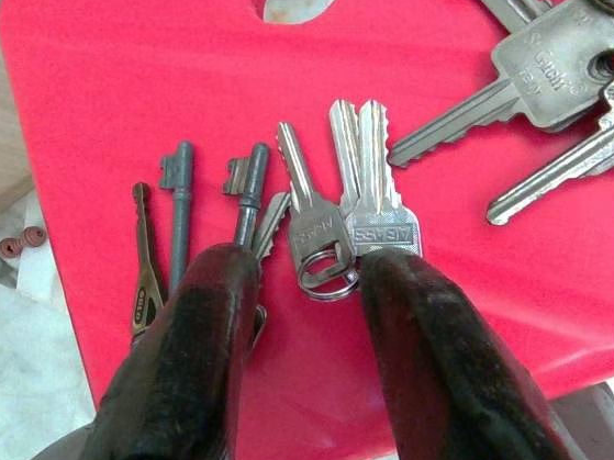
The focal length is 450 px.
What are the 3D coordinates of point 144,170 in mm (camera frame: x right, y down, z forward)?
(-58, -21, 153)

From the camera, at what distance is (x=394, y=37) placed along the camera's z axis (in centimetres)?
11.8

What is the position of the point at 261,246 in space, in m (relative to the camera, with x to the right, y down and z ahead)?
(-0.013, 0.005, 0.126)

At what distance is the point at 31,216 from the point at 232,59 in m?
0.91

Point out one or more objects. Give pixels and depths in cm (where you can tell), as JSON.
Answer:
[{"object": "key ring", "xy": [324, 276]}, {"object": "silver keys", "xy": [367, 187], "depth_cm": 11.5}]

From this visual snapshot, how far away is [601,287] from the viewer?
0.10 metres

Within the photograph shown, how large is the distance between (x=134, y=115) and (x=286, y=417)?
0.12m

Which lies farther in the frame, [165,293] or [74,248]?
[74,248]

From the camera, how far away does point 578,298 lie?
97 mm

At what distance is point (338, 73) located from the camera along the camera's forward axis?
125 mm

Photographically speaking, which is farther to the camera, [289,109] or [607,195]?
[289,109]

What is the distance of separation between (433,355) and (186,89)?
12.3cm

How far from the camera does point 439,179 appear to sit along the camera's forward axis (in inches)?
4.36

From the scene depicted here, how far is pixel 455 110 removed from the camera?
0.355 feet

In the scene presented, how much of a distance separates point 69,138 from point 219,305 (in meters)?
0.14

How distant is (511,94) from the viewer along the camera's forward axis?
103mm

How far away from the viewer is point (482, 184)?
0.349 ft

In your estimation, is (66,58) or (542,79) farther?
(66,58)
